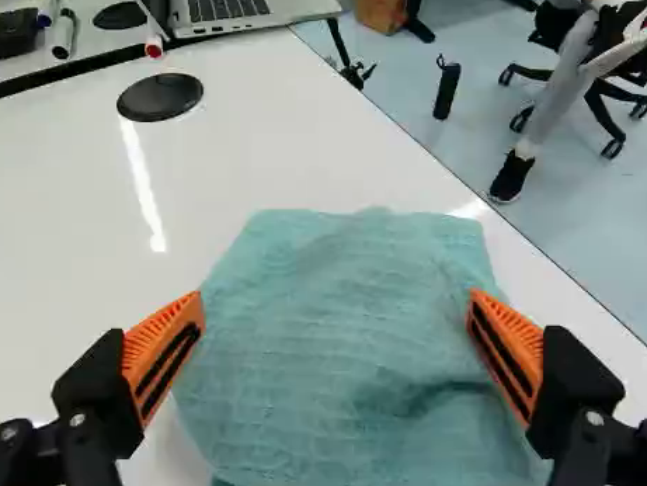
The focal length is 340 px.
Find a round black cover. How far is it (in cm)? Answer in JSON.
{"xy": [160, 97], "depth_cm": 35.9}
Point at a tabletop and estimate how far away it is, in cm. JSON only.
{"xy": [23, 225], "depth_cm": 26.3}
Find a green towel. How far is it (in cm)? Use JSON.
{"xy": [348, 353], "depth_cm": 14.8}
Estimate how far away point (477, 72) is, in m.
1.823
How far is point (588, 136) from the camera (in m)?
1.512
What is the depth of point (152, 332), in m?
0.139
